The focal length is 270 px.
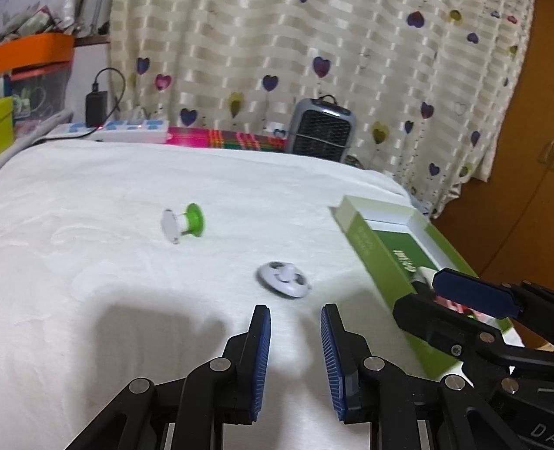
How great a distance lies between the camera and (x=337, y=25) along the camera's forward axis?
1.930 feet

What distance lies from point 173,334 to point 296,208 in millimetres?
227

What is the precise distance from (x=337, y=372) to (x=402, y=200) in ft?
1.571

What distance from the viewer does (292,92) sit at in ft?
2.204

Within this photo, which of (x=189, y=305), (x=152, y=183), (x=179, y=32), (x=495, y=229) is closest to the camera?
(x=189, y=305)

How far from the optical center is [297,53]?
0.615m

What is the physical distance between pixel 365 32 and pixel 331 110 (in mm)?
423

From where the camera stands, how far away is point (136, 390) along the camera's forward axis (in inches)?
2.42

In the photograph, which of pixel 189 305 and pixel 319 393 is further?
pixel 189 305

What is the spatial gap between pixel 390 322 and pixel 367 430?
113mm

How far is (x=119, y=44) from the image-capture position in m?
0.479

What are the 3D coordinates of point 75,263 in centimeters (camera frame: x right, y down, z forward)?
(-17.8, 3.0, 18.5)

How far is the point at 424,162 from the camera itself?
0.911m

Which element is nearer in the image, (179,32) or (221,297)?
(221,297)

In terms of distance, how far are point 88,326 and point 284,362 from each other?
0.147 meters

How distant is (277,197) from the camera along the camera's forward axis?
13.99 inches

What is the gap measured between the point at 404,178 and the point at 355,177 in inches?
25.52

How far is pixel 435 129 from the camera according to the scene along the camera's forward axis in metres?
0.832

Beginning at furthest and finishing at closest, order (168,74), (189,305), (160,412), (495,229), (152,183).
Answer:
(495,229) > (168,74) > (152,183) > (189,305) > (160,412)

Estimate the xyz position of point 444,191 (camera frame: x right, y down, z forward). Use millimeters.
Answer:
(661, -143, 911)

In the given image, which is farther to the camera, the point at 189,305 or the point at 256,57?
the point at 256,57

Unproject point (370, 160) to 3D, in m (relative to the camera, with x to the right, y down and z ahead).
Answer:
(0.322, -0.229, 0.875)

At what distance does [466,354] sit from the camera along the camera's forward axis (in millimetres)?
77
